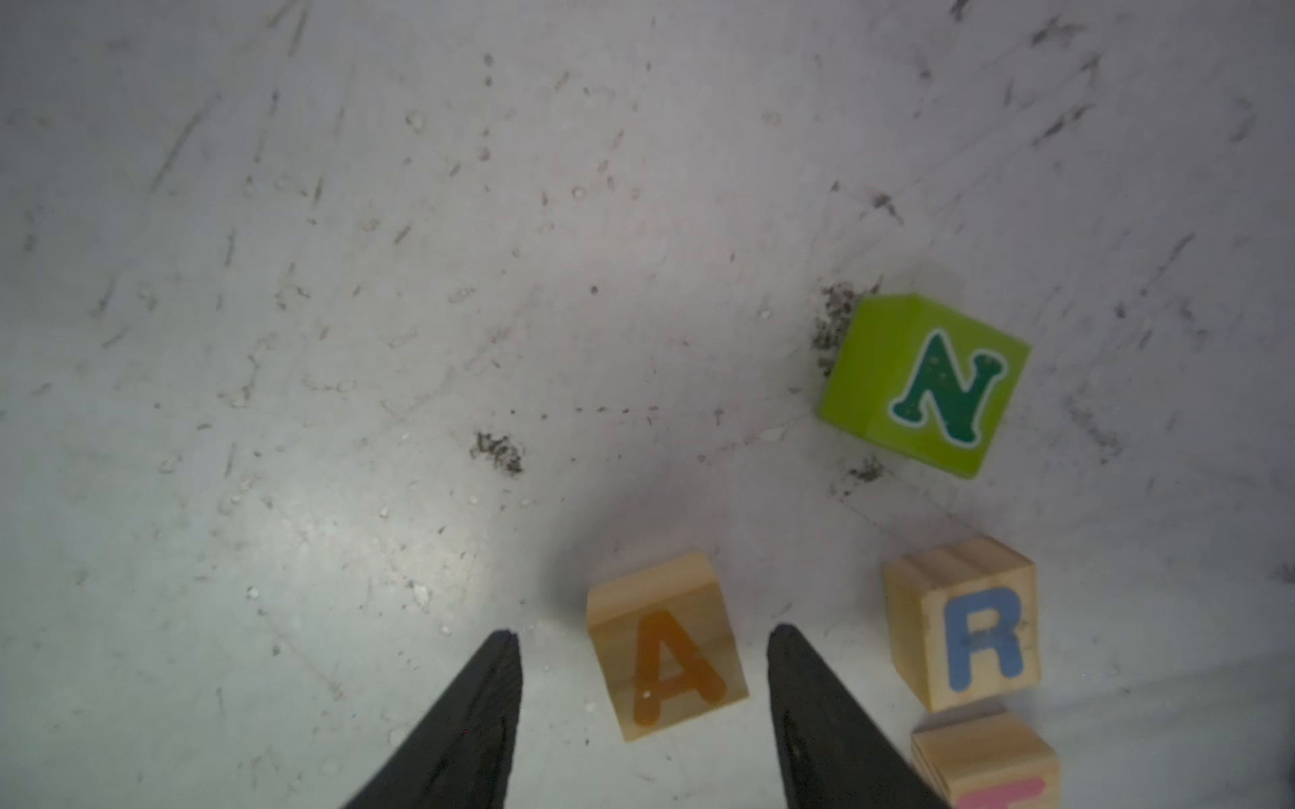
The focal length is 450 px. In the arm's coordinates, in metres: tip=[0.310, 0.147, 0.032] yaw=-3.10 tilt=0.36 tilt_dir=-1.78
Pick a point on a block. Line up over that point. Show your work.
Block: at (654, 616)
Where the gripper would land: (641, 642)
Offset right in the image ≈ 0.003 m
Offset up in the image ≈ 0.005 m
Image right, in the arm's axes = (cos(yaw), sin(yaw)) = (cos(-3.10), sin(-3.10)) = (-0.999, -0.042)
Image up, in the arm's axes = (-sin(yaw), cos(yaw)) = (0.042, -0.999)
Move = offset right × image right + offset up × image up = 0.003 × (-0.999, -0.042) + 0.005 × (0.042, -0.999) = (-0.003, -0.005) m
New position = tip + move = (0.310, 0.147) + (-0.003, -0.005) = (0.307, 0.142) m
Distance to move = √((-0.003)² + (-0.005)²) = 0.006 m
Lined up to begin with (within 0.02 m)? 0.006 < 0.02, so yes
